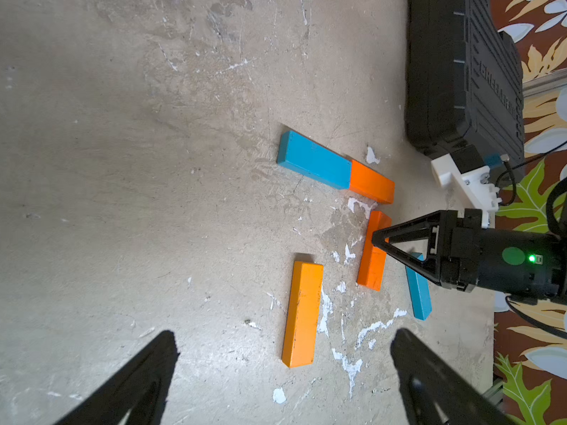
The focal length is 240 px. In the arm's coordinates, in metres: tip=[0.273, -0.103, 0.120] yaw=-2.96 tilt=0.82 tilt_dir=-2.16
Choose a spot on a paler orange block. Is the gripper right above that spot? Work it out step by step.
Paler orange block: pixel (302, 312)
Going straight down, the gripper lands at: (203, 289)
Gap right in the picture ≈ 0.087 m
Gap up in the picture ≈ -0.029 m
Picture right, in the arm's axes = (cos(yaw), sin(yaw)) = (cos(-2.96), sin(-2.96)) = (-0.984, -0.181)
Picture up, in the arm's axes = (-sin(yaw), cos(yaw)) = (0.181, -0.984)
Move = gap right × picture right + gap up × picture up = 0.087 × (-0.984, -0.181) + (-0.029) × (0.181, -0.984) = (-0.091, 0.013) m
Goal = tip + move = (0.273, -0.103) + (-0.091, 0.013) = (0.182, -0.090) m
Length of the move = √((-0.091)² + 0.013²) = 0.092 m
Lined up (within 0.02 m)? 0.092 ≥ 0.02, so no
